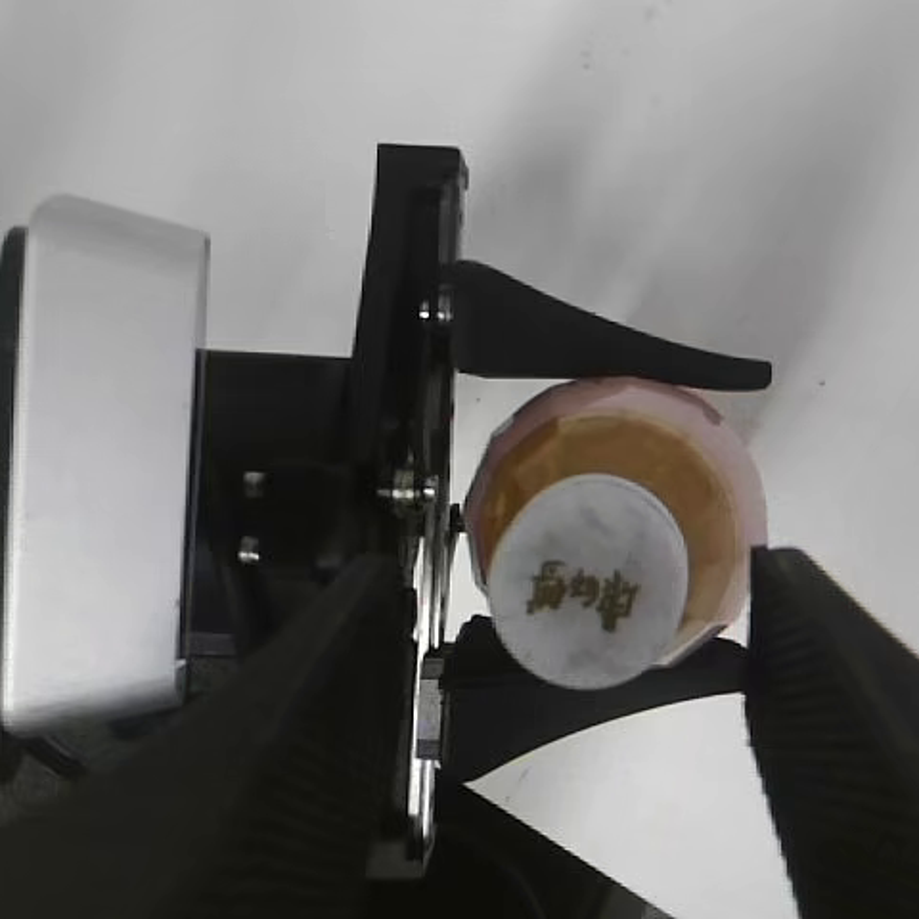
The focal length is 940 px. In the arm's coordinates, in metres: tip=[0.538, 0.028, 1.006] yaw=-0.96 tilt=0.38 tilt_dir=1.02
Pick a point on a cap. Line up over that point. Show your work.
Cap: at (590, 590)
Going straight down, the gripper lands at: (586, 598)
Offset right in the picture ~ 0.001 m
Offset up in the picture ~ 0.001 m
Picture right, in the arm's axes = (cos(yaw), sin(yaw)) = (cos(-0.96), sin(-0.96)) = (0.574, -0.819)
Picture up, in the arm's axes = (-sin(yaw), cos(yaw)) = (0.819, 0.574)
Move = offset right * picture right + offset up * picture up = 0.001 * (0.574, -0.819) + 0.001 * (0.819, 0.574) = (0.001, 0.000) m
Target = tip + move = (0.538, 0.028) + (0.001, 0.000) = (0.539, 0.028) m
Length of the move = sqrt(0.001**2 + 0.000**2) = 0.001 m
Lined up before moving (within 0.02 m)? 0.001 < 0.02, so yes
